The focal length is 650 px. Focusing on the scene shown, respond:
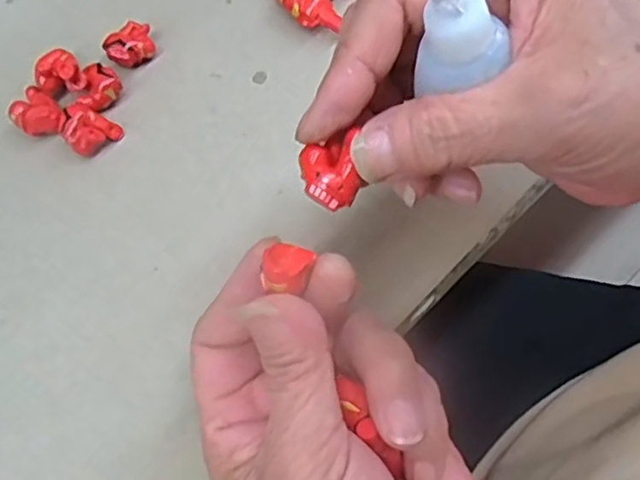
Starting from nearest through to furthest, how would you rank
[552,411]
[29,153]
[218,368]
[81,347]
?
[218,368], [81,347], [29,153], [552,411]

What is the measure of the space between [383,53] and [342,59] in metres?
0.011

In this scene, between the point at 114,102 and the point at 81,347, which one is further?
the point at 114,102

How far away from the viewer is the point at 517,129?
0.559 ft

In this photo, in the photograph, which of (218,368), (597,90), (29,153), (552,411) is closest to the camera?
(597,90)

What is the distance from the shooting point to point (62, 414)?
240 millimetres

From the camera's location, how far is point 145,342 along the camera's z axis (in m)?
0.250

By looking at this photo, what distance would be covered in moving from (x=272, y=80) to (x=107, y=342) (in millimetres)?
129

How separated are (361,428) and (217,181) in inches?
4.83

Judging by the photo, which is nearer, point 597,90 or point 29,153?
point 597,90

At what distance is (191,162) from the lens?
274 mm

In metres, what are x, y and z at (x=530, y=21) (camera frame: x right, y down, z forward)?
(0.055, -0.058, 0.171)

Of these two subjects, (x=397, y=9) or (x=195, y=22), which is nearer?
(x=397, y=9)

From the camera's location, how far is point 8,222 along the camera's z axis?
0.265 meters

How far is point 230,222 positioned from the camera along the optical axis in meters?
0.265

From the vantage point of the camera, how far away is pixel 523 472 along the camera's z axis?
300 millimetres

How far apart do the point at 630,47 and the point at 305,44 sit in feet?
0.492

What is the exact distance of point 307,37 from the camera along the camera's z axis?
287 millimetres

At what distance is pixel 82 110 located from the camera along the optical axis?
271mm

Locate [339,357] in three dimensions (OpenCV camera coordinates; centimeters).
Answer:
(0.7, 3.9, 22.0)

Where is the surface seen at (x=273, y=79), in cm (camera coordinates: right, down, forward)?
(-2.0, -7.0, 28.4)

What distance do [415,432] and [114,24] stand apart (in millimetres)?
217

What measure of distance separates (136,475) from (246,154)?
13.2 centimetres
